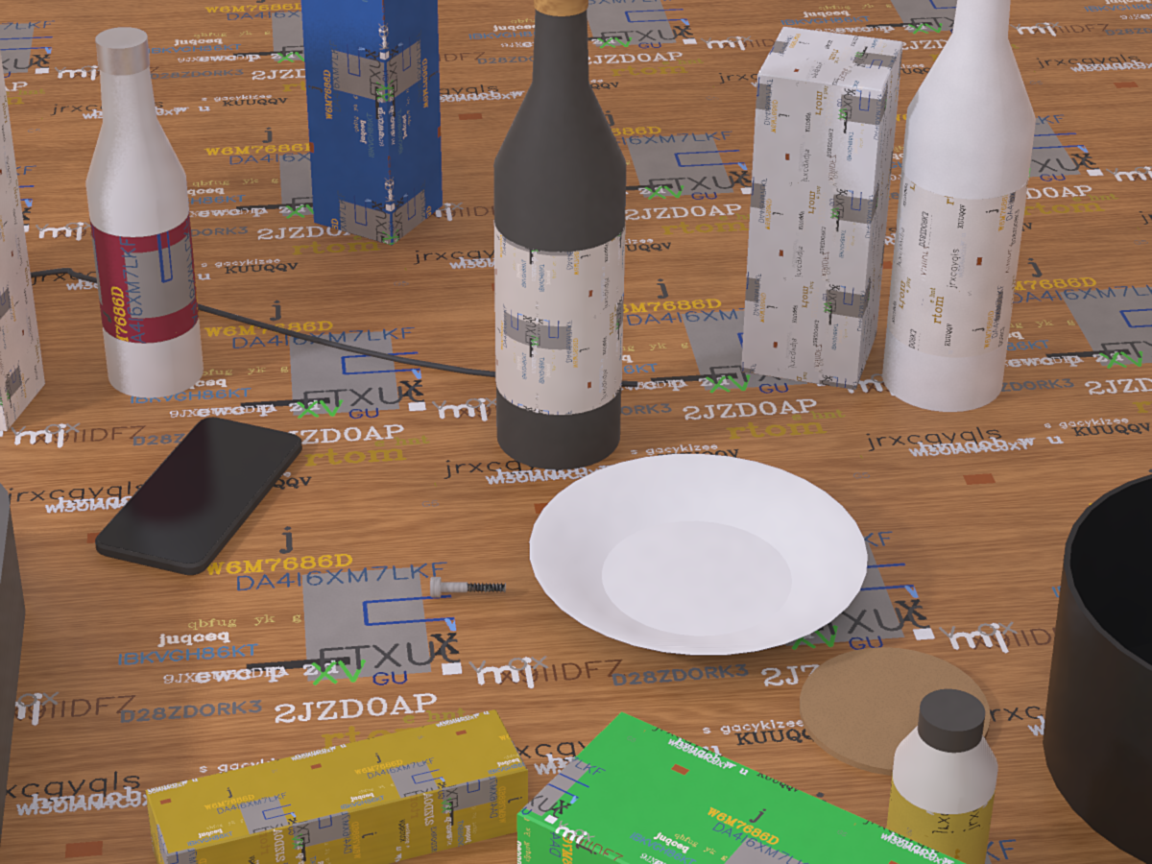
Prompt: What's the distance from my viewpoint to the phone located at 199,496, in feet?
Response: 4.6 ft

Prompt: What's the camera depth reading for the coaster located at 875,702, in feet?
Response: 4.2 ft

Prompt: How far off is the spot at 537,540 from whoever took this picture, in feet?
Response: 4.4 ft

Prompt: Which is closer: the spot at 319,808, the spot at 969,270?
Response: the spot at 319,808

